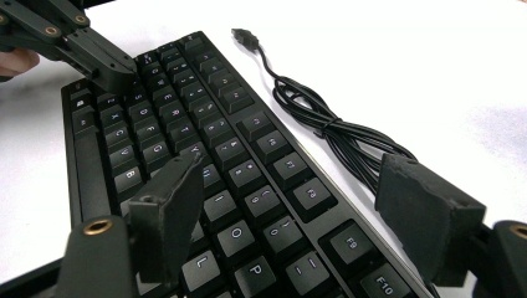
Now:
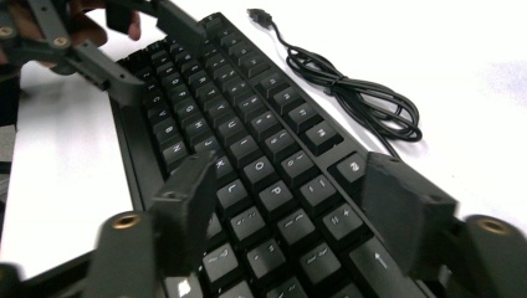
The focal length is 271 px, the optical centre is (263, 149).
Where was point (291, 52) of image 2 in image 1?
[278, 84]
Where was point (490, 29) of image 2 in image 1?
[488, 72]
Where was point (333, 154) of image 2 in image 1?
[326, 221]
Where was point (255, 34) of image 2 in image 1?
[239, 58]
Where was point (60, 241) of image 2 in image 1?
out of view
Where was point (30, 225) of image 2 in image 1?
out of view
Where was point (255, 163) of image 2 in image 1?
[232, 228]
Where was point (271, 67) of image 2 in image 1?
[256, 102]
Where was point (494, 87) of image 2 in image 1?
[498, 140]
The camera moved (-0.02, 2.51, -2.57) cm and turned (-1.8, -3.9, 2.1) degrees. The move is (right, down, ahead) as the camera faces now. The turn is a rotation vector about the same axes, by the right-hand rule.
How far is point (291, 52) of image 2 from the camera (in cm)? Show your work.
In image 1: (278, 84)
Lens distortion: small
Without the rotation = (278, 84) rotated by (1.8, 3.9, -2.1) degrees = (294, 74)
Disparity in y = 74 - 52 = 22 px
Pixels from centre = 74 - 149 = -75 px
Depth = (focal length * move down - pixels from centre * move ahead) / disparity = (271 * 2.51 - (-75) * (-2.57)) / 22 = (680.21 - 192.75) / 22 = 487.46 / 22 = 22.2 cm
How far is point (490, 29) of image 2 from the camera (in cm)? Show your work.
In image 1: (488, 72)
Lens distortion: small
Without the rotation = (488, 72) rotated by (1.8, 3.9, -2.1) degrees = (520, 48)
Disparity in x = 520 - 490 = 30 px
Pixels from centre = 520 - 263 = 257 px
Depth = (focal length * move right - pixels from centre * move ahead) / disparity = (271 * (-0.02) - 257 * (-2.57)) / 30 = (-5.42 - (-660.49)) / 30 = 655.07 / 30 = 21.8 cm
